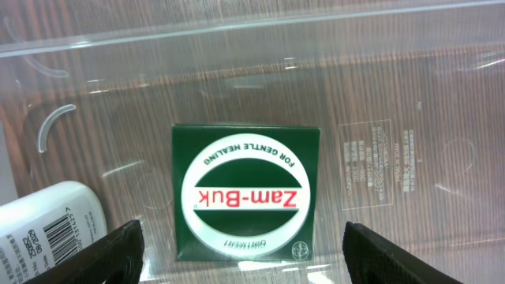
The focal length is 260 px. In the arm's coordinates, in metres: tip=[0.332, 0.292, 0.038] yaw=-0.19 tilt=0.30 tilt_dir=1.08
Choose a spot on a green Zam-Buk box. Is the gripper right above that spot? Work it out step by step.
Green Zam-Buk box: pixel (246, 166)
Going straight down, the gripper lands at: (246, 214)
Gap right in the picture ~ 0.001 m
Gap up in the picture ~ 0.022 m
Picture right, in the arm's axes = (cos(yaw), sin(yaw)) = (cos(-0.19), sin(-0.19)) = (0.982, -0.189)
Picture up, in the arm's axes = (-sin(yaw), cos(yaw)) = (0.189, 0.982)
Move = gap right * picture right + gap up * picture up = 0.001 * (0.982, -0.189) + 0.022 * (0.189, 0.982) = (0.005, 0.021) m
Goal = tip + move = (0.332, 0.292) + (0.005, 0.021) = (0.337, 0.313) m
Length of the move = sqrt(0.005**2 + 0.021**2) = 0.022 m
Lined up (within 0.02 m)? 0.022 >= 0.02, so no
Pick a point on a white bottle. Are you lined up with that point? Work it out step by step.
White bottle: pixel (53, 220)
Going straight down, the gripper lands at: (246, 214)
Gap right in the picture ~ -0.082 m
Gap up in the picture ~ -0.002 m
Picture right, in the arm's axes = (cos(yaw), sin(yaw)) = (cos(-0.19), sin(-0.19)) = (0.982, -0.189)
Picture up, in the arm's axes = (-sin(yaw), cos(yaw)) = (0.189, 0.982)
Move = gap right * picture right + gap up * picture up = -0.082 * (0.982, -0.189) + (-0.002) * (0.189, 0.982) = (-0.081, 0.014) m
Goal = tip + move = (0.332, 0.292) + (-0.081, 0.014) = (0.251, 0.306) m
Length of the move = sqrt((-0.081)**2 + 0.014**2) = 0.082 m
Lined up (within 0.02 m)? 0.082 >= 0.02, so no
